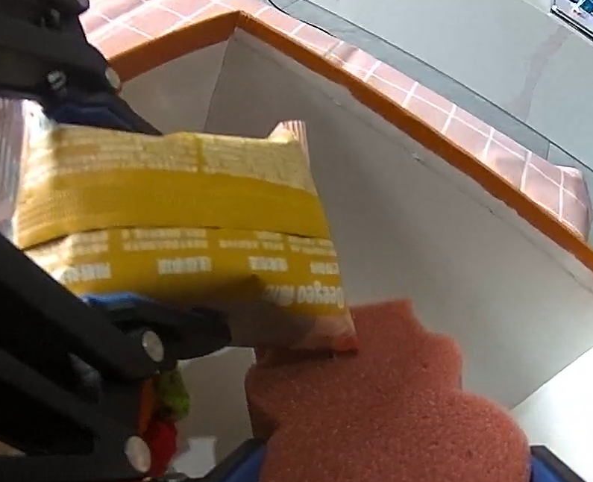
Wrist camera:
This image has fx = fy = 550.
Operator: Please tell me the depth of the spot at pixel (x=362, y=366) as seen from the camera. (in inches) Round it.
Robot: 6 in
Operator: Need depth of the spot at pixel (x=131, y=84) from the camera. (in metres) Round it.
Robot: 0.20 m
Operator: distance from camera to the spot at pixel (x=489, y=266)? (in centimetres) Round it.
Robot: 23 cm
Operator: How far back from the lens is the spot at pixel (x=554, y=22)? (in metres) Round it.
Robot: 1.22 m
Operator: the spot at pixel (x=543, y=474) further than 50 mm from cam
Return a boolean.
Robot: true
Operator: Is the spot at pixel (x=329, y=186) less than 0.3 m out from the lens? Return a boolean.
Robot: true
